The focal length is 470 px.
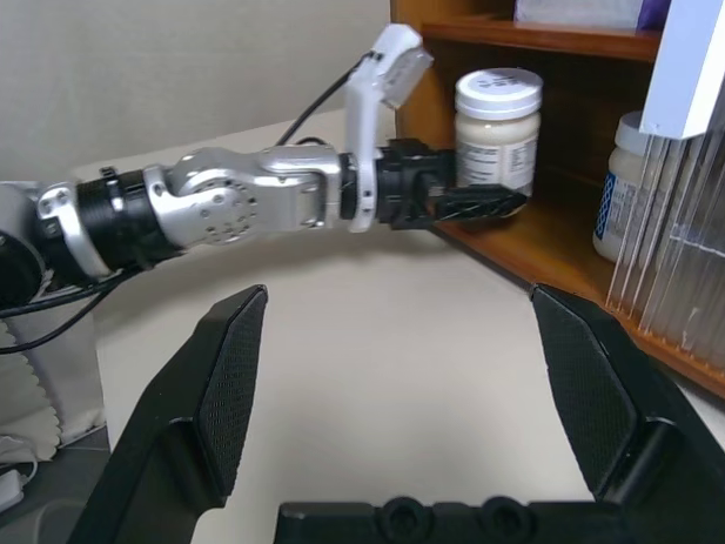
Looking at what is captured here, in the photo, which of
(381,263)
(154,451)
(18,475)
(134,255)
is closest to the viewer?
(154,451)

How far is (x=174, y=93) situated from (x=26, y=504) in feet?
2.936

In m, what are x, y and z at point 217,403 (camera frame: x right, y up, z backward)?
(-0.024, -0.022, -0.076)

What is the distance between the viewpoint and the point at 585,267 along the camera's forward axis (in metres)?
0.294

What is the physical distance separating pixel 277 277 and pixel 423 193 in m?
0.129

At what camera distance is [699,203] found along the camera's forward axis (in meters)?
0.200

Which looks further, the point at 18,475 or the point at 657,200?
the point at 18,475

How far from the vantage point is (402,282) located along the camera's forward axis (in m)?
0.333

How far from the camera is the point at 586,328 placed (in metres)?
0.084

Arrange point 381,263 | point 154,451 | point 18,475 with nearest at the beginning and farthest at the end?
point 154,451, point 381,263, point 18,475

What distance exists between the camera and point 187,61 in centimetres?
83.3

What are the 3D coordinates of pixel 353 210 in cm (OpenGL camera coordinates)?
(-0.6, 4.0, -30.0)

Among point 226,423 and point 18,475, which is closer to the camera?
point 226,423

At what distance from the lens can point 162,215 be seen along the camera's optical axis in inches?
10.19

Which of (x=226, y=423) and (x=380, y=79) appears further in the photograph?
(x=380, y=79)

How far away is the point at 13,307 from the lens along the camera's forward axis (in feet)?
0.812

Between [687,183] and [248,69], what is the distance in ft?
2.814

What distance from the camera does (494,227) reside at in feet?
1.131

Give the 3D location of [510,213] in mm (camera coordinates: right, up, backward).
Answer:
(103, 41, -320)

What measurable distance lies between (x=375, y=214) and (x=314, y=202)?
1.66 inches

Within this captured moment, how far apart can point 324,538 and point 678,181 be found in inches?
8.64

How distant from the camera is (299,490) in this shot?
0.204 metres

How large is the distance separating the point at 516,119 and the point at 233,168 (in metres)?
0.176
